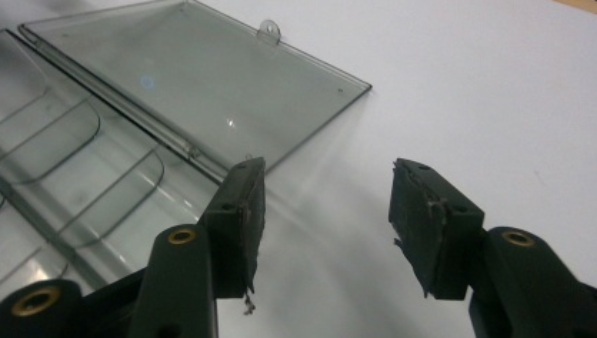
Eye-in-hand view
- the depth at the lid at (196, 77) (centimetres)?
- About 21.9 cm from the camera.
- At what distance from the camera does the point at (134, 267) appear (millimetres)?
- 152 mm or so.
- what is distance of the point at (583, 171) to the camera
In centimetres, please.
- Roughly 18.1 cm from the viewpoint.
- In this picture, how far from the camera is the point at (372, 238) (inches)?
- Estimated at 6.3 in.
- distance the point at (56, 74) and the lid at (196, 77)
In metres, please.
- Best guess: 0.101 m.
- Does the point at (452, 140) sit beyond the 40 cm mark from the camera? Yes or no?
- no
